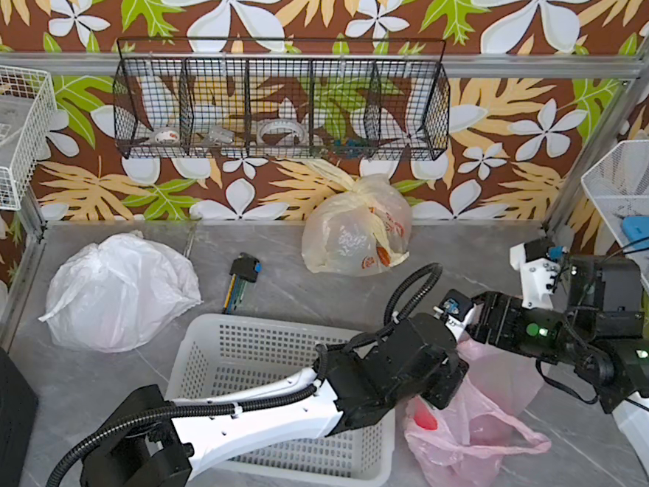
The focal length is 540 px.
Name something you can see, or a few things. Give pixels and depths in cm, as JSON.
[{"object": "white plastic bag", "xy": [147, 288], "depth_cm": 96.6}, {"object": "yellow orange-print plastic bag", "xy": [362, 230], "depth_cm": 106.8}, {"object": "small black connector with wires", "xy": [244, 271], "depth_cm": 112.4}, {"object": "aluminium frame post", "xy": [612, 132], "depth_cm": 104.8}]
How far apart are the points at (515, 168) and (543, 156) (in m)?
0.059
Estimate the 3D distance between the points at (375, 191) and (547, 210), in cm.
44.3
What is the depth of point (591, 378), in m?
0.534
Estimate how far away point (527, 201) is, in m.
1.225
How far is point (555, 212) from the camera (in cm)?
122.2
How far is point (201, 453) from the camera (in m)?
0.471
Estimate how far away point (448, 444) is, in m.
0.705
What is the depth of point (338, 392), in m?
0.588
